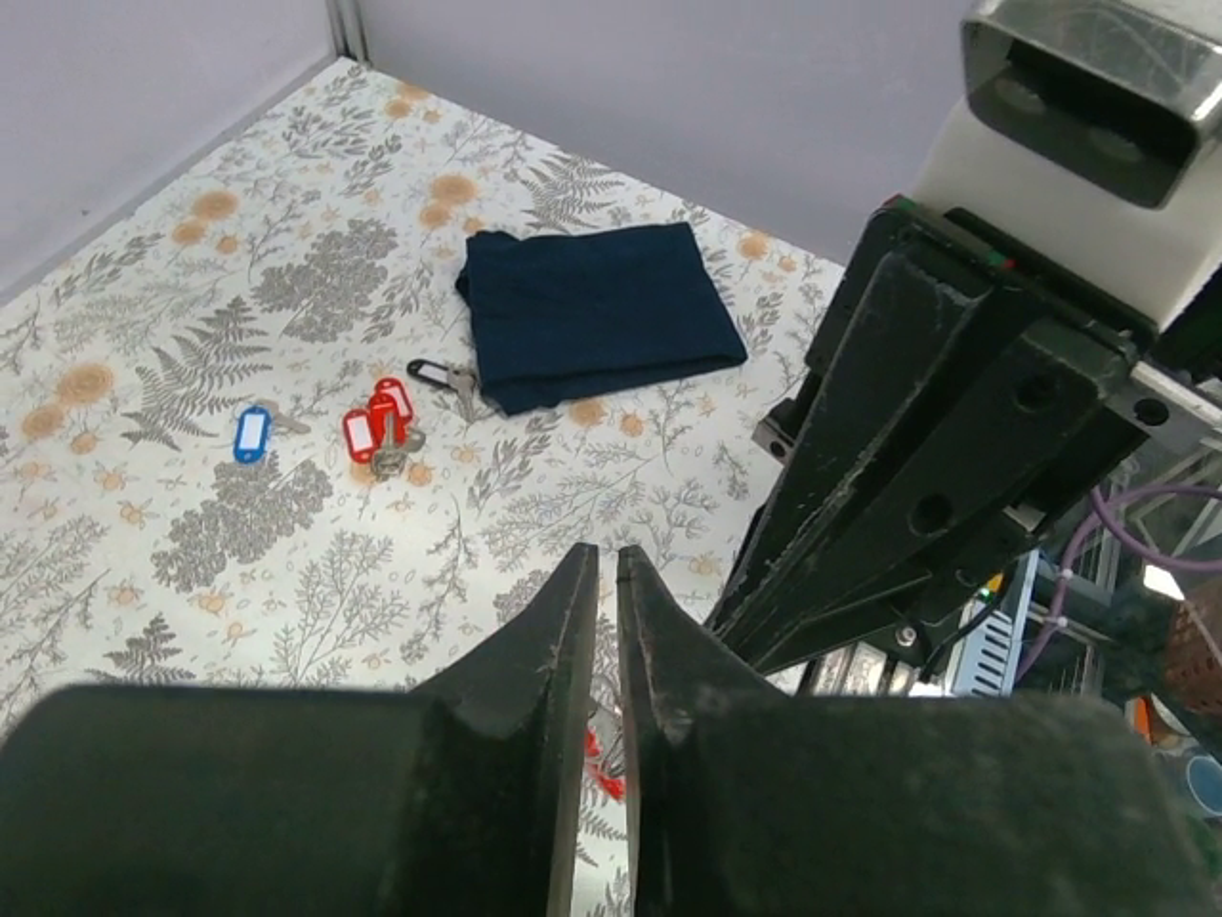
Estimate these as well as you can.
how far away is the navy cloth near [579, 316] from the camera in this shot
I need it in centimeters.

63.4 centimeters or so.

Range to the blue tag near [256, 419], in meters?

I'd say 0.574 meters.

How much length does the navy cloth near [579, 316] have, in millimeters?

Approximately 220 millimeters.

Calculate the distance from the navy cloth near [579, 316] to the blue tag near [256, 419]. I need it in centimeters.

Just about 27.1 centimeters.

